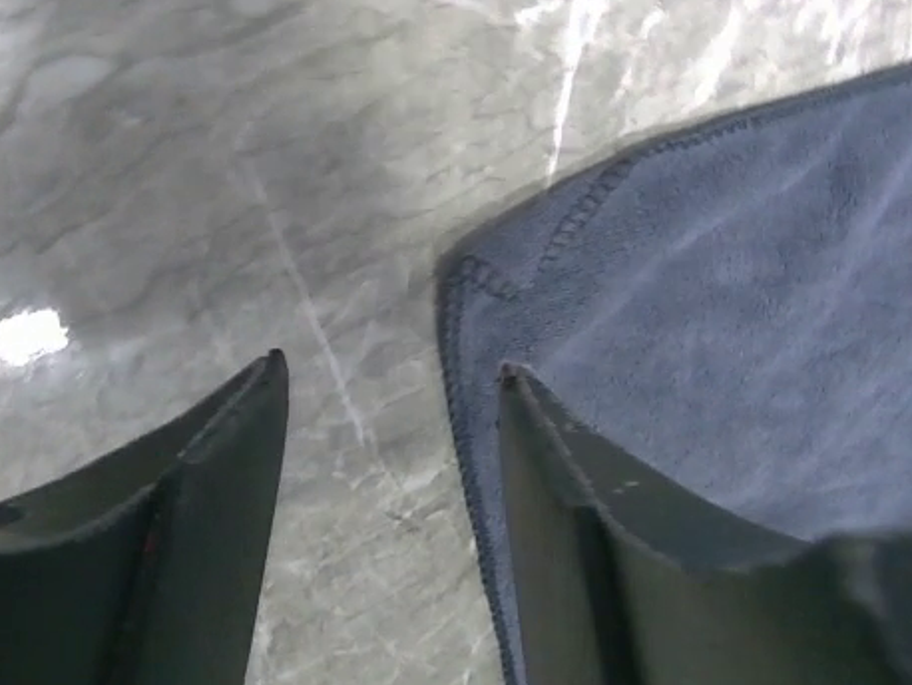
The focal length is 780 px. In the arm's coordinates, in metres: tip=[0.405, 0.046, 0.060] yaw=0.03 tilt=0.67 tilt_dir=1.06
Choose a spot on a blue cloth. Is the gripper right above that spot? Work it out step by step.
Blue cloth: pixel (795, 299)
Going straight down, the gripper lands at: (325, 297)
Offset right in the image ~ 0.161 m
Offset up in the image ~ -0.021 m
Image right, in the arm's axes = (cos(yaw), sin(yaw)) = (cos(0.03), sin(0.03)) = (1.000, 0.030)
Image up, in the arm's axes = (-sin(yaw), cos(yaw)) = (-0.030, 1.000)
Move = offset right * image right + offset up * image up = 0.161 * (1.000, 0.030) + (-0.021) * (-0.030, 1.000) = (0.162, -0.016) m
Goal = tip + move = (0.405, 0.046) + (0.162, -0.016) = (0.567, 0.030) m
Length of the move = sqrt(0.162**2 + (-0.016)**2) = 0.163 m
Lined up (within 0.02 m)? 0.163 >= 0.02, so no
